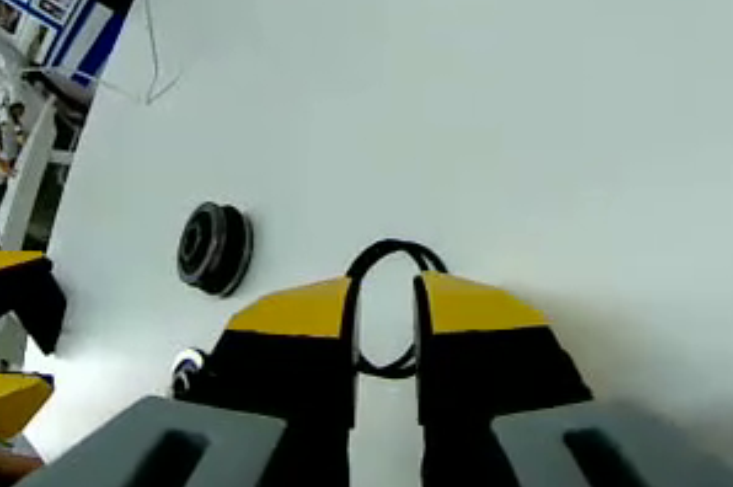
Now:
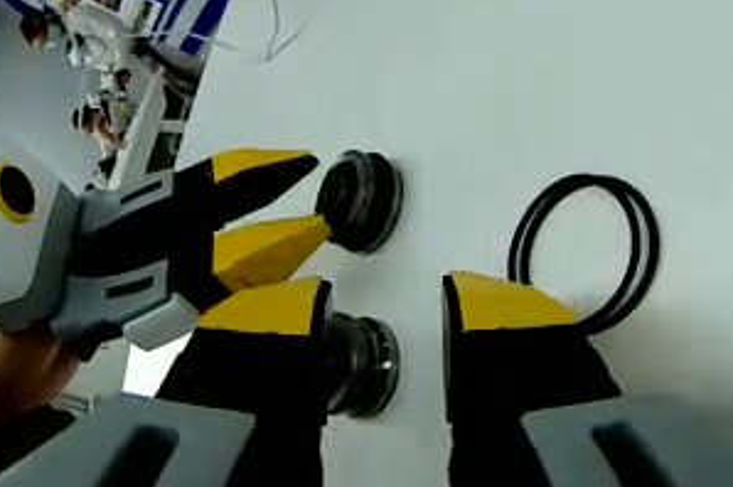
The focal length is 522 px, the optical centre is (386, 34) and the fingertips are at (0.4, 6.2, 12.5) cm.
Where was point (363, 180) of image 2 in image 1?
[217, 230]
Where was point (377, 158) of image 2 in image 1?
[230, 211]
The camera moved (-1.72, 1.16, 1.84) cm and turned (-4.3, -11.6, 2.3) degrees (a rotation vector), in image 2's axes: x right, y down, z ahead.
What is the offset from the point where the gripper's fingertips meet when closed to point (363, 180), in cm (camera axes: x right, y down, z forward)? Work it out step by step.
Match in image 1: (217, 230)
Lens distortion: too large to triangulate
Depth: about 19.9 cm
Right of the camera = (x - centre x) * depth / focal length = (363 - 386) * 19.9 / 522 = -0.9 cm
Down from the camera = (y - centre y) * depth / focal length = (180 - 34) * 19.9 / 522 = 5.6 cm
Offset = (right, down, depth) - fingertips = (-0.9, 5.6, 19.9) - (0.4, 6.2, 12.5) = (-1.3, -0.6, 7.4) cm
Between the fingers? no
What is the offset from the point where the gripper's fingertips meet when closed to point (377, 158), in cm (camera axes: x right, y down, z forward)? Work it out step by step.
Match in image 1: (230, 211)
Lens distortion: too large to triangulate
Depth: about 20.9 cm
Right of the camera = (x - centre x) * depth / focal length = (377 - 386) * 20.9 / 522 = -0.4 cm
Down from the camera = (y - centre y) * depth / focal length = (158 - 34) * 20.9 / 522 = 5.0 cm
Offset = (right, down, depth) - fingertips = (-0.4, 5.0, 20.9) - (0.4, 6.2, 12.5) = (-0.8, -1.2, 8.4) cm
Between the fingers? no
